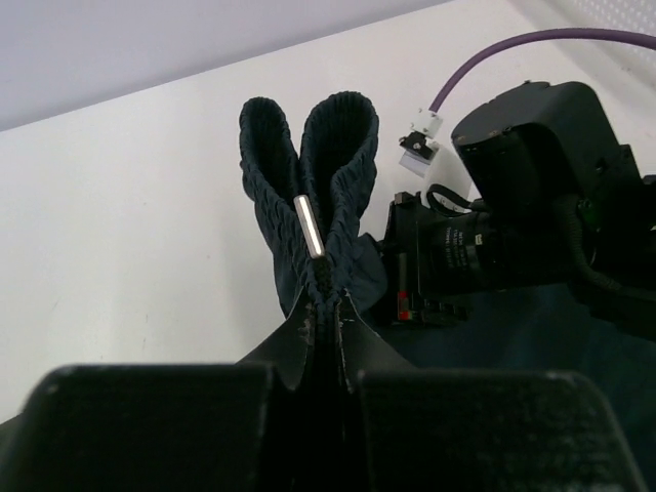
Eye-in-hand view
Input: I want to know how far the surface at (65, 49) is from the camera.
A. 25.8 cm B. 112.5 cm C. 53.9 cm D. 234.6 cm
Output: C. 53.9 cm
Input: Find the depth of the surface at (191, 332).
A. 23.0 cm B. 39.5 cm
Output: B. 39.5 cm
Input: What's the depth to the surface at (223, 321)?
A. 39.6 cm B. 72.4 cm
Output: A. 39.6 cm
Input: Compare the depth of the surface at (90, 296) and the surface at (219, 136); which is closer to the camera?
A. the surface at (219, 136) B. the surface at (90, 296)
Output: B. the surface at (90, 296)
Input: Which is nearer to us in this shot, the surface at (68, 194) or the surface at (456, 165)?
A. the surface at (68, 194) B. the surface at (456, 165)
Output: B. the surface at (456, 165)
